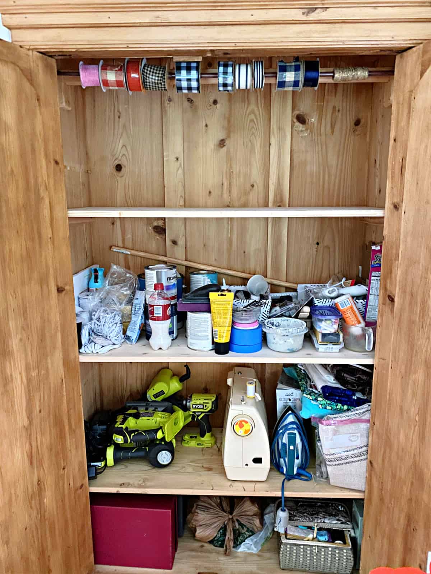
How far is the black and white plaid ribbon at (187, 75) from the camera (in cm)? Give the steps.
Edges: (187, 61), (187, 93)
Real size ≈ 9.6 cm
Size in the image = 93 - 61 = 32 px
Focal length ≈ 440 px
Distance from the camera = focal length × real size / size in the image = 440 × 9.6 / 32 = 132.0 cm
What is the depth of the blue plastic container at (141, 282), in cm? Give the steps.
Edges: (140, 273), (141, 290)
Real size ≈ 6.4 cm
Size in the image = √((141 - 140)² + (290 - 273)²) = 17 px
Distance from the camera = focal length × real size / size in the image = 440 × 6.4 / 17 = 165.6 cm
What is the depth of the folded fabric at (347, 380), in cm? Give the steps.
Edges: (327, 366), (372, 387)
Real size ≈ 17.3 cm
Size in the image = √((372 - 327)² + (387 - 366)²) = 50 px
Distance from the camera = focal length × real size / size in the image = 440 × 17.3 / 50 = 152.2 cm
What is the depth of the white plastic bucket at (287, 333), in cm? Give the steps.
Edges: (262, 329), (307, 329)
Real size ≈ 15.1 cm
Size in the image = 307 - 262 = 45 px
Distance from the camera = focal length × real size / size in the image = 440 × 15.1 / 45 = 147.6 cm
